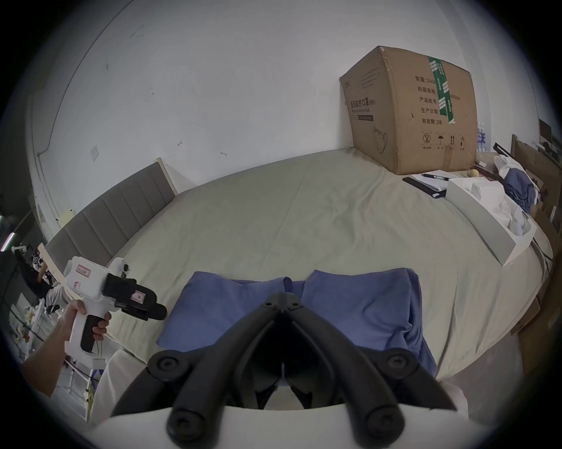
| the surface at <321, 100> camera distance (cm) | 86.1 |
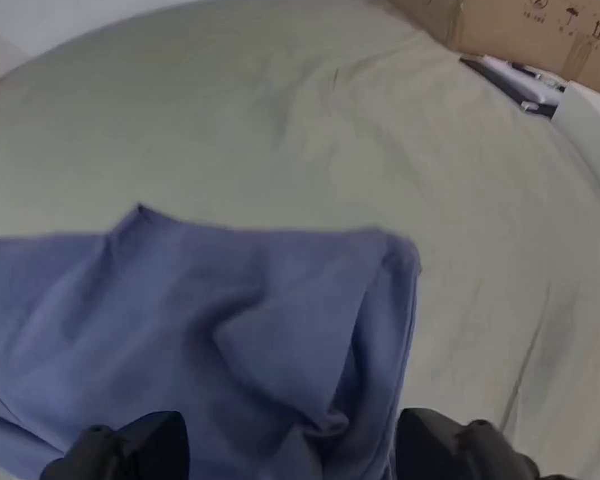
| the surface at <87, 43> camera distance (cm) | 65.5 |
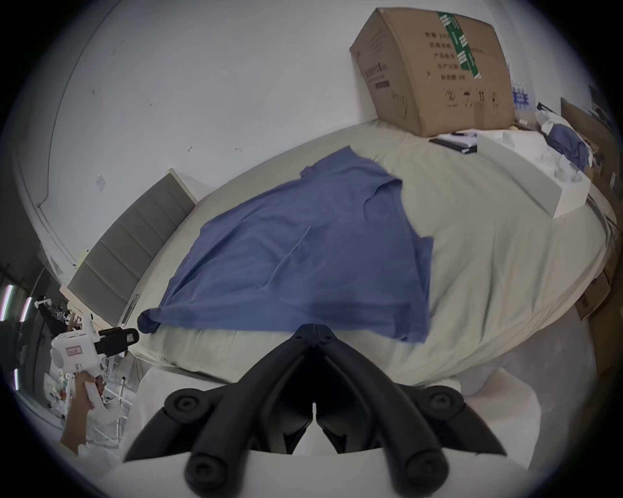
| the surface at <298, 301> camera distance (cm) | 22.4 |
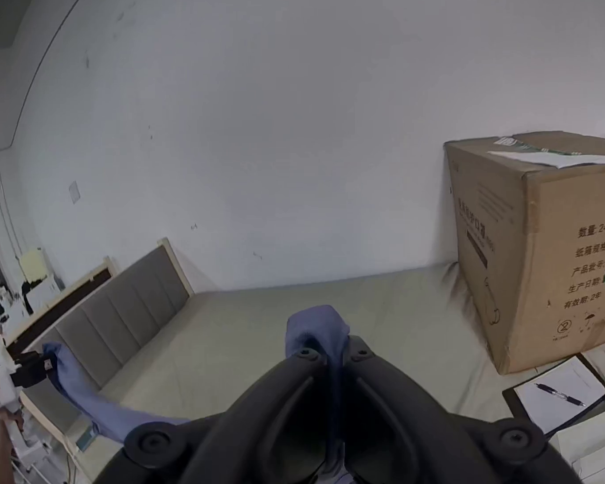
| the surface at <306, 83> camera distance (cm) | 84.2 |
